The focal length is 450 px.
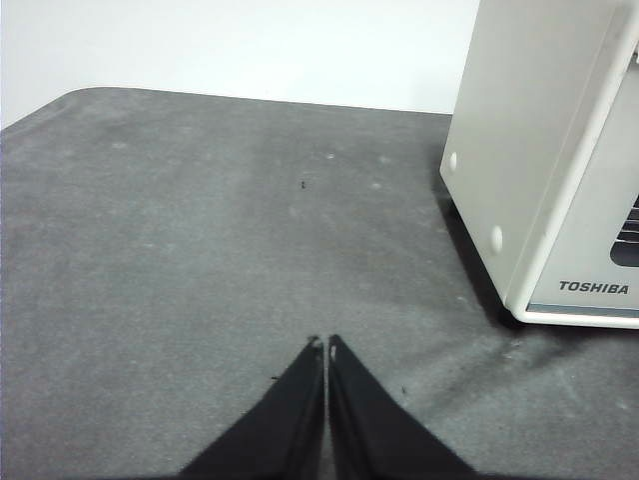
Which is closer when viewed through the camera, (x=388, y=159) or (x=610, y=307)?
(x=610, y=307)

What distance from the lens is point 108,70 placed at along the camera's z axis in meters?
0.64

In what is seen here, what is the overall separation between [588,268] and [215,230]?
264 millimetres

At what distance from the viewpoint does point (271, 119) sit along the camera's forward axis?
604mm

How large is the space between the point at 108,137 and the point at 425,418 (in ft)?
1.49

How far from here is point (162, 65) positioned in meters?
0.64

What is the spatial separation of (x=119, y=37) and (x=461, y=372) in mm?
613

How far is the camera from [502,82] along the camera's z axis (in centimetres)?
29.7

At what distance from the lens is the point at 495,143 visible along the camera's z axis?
303 mm

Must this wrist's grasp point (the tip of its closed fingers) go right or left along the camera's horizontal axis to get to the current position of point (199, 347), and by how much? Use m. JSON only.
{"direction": "left", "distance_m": 0.076}

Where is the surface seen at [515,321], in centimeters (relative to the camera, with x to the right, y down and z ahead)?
(12.5, 5.4, 30.3)

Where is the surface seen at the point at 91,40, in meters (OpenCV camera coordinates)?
(-0.320, -0.271, 0.617)

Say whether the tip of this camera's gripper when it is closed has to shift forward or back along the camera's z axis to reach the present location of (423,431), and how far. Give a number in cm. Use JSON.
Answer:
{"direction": "back", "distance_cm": 4.7}

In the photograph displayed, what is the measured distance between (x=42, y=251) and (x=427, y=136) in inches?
17.79

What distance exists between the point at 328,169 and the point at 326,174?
0.01 metres

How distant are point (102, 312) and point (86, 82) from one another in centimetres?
49.9

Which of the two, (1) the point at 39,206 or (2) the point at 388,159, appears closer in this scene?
(1) the point at 39,206

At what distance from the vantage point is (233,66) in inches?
25.09

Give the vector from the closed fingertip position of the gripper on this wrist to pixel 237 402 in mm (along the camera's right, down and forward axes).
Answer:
(-48, 54, 113)

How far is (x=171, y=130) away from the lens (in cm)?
54.2

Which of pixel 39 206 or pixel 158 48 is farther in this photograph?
pixel 158 48

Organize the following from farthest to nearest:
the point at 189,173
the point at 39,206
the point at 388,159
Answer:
the point at 388,159
the point at 189,173
the point at 39,206

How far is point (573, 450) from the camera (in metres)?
0.23

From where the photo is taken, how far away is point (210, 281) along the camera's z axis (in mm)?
315

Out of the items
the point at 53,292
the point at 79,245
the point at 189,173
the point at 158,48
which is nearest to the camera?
the point at 53,292

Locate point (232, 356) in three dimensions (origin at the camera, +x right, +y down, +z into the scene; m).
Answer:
(-0.055, 0.067, 0.261)

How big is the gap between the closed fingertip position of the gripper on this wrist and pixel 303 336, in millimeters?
159
